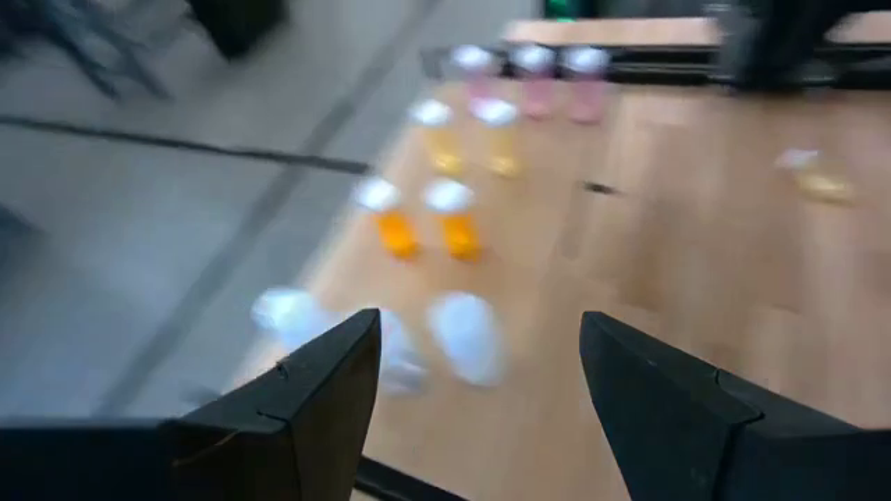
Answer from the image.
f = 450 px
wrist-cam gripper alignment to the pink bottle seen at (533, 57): Right by 64 mm and up by 83 mm.
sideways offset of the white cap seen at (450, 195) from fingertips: Left by 10 mm.
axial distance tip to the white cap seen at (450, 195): 205 mm.
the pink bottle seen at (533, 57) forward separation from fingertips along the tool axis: 333 mm.
